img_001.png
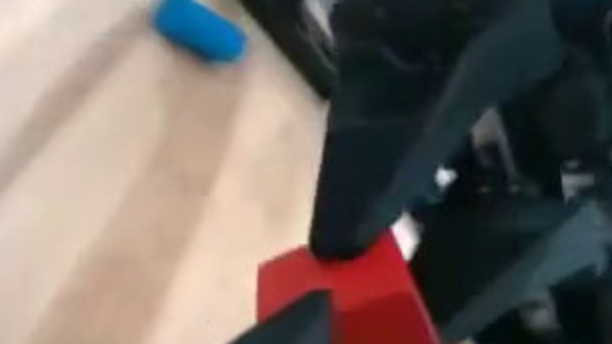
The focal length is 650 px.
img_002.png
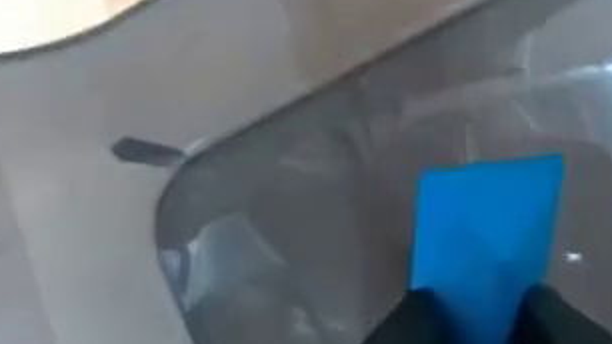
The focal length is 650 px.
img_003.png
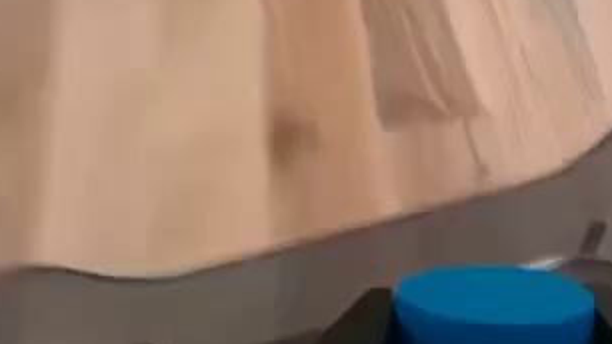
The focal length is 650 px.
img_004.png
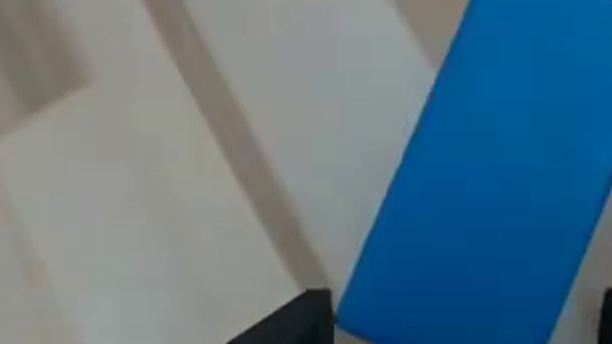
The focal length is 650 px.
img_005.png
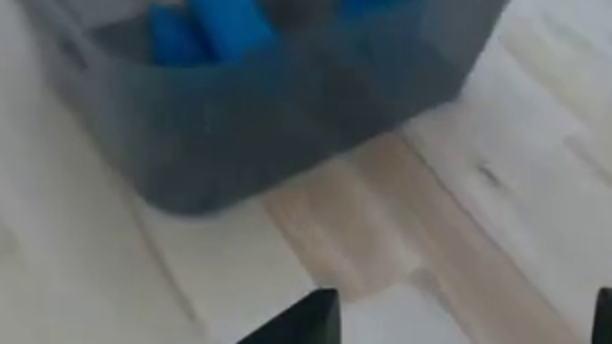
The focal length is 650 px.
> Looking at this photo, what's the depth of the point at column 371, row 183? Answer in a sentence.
The camera is 30.5 centimetres from the point at column 371, row 183.
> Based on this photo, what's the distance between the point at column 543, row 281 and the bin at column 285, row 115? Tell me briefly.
About 13.7 centimetres apart.
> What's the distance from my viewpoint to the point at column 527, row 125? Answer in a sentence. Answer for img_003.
It's 24.8 centimetres away.
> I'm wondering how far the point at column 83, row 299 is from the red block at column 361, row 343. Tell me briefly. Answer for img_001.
Straight line: 22.6 centimetres.
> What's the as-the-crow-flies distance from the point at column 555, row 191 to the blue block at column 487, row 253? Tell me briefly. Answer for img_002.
Roughly 1.5 centimetres.
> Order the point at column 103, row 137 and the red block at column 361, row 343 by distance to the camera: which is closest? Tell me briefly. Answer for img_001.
The red block at column 361, row 343, I think.
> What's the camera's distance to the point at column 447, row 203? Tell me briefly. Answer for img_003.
Around 23.9 centimetres.
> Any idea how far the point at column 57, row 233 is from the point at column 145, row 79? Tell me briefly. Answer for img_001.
approx 14.4 centimetres
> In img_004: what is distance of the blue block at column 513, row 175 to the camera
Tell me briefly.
Maybe 10.3 centimetres.
